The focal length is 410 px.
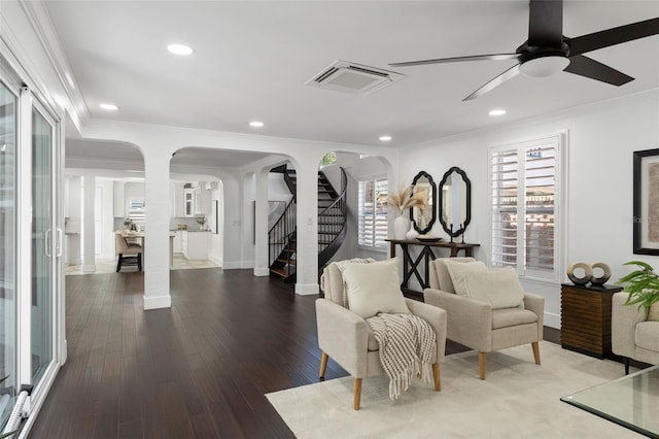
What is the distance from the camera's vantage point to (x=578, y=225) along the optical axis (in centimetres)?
455

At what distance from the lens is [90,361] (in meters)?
3.70

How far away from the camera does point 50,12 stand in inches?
97.7

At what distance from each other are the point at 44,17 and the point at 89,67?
0.94 metres

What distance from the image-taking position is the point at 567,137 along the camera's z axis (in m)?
4.66

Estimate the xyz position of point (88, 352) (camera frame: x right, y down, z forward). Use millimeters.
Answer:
(-2284, 1261, 3914)

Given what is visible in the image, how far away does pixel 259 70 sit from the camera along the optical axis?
3.42m

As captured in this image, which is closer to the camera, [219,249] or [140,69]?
[140,69]

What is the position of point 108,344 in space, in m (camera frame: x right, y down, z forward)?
(-2.22, 1.26, 4.16)

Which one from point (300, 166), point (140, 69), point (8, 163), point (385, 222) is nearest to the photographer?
point (8, 163)

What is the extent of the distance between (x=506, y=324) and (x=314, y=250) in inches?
152

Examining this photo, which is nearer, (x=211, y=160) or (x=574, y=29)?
(x=574, y=29)

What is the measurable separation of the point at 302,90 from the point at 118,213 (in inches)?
441

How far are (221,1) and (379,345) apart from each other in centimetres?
233

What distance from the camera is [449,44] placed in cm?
290

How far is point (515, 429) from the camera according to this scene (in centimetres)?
249

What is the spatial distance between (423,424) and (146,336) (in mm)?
3154

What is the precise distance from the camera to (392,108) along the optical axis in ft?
15.1

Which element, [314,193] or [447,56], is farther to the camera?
[314,193]

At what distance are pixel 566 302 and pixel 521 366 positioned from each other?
3.17ft

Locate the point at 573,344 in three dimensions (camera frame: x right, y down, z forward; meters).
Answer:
(2.33, 1.20, 3.96)

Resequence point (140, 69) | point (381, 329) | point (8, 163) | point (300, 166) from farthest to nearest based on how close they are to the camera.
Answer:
1. point (300, 166)
2. point (140, 69)
3. point (381, 329)
4. point (8, 163)

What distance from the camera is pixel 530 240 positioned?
5059mm
